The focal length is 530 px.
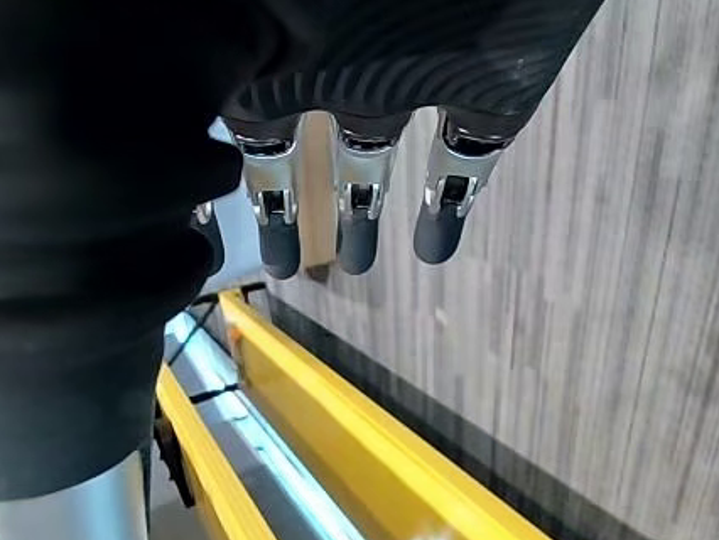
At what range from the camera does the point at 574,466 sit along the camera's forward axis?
74.3 cm

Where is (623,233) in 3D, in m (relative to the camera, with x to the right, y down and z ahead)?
(0.289, -0.037, 0.618)

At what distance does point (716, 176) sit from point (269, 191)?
0.51 m

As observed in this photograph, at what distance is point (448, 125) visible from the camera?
130mm

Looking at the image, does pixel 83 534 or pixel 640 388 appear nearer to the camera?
pixel 83 534

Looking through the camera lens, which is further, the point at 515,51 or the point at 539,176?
the point at 539,176

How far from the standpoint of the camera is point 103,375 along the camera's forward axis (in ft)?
0.19

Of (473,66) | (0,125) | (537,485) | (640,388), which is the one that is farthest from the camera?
(537,485)

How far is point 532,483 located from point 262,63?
88.4 cm

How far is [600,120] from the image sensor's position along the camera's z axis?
0.61m

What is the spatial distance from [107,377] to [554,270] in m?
0.70

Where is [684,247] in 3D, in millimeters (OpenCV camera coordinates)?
(326, -20, 568)

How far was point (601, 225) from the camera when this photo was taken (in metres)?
0.64

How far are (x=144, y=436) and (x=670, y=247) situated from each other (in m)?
0.62

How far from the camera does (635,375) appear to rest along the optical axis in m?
0.64

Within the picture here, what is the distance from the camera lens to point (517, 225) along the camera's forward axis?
741 millimetres

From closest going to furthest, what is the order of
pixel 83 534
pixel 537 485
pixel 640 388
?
1. pixel 83 534
2. pixel 640 388
3. pixel 537 485

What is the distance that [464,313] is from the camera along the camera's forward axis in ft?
2.85

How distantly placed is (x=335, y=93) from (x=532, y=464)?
2.765ft

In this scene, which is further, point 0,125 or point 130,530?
point 130,530

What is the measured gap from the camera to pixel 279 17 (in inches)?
2.35

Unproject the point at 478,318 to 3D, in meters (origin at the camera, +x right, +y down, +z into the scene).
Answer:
(0.185, 0.077, 0.842)

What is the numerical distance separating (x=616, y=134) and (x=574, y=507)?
510 millimetres
